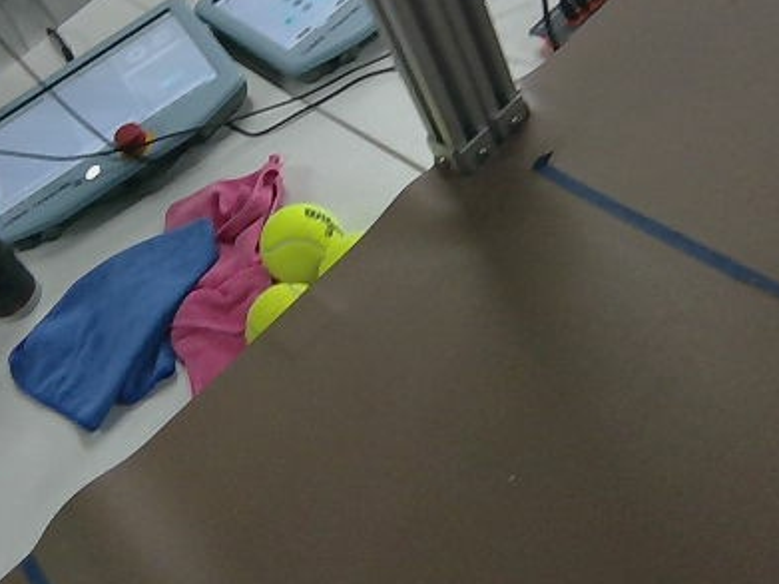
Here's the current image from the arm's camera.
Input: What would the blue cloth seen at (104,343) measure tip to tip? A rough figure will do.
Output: 20 cm
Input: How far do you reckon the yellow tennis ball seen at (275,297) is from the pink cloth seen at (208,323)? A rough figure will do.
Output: 9 cm
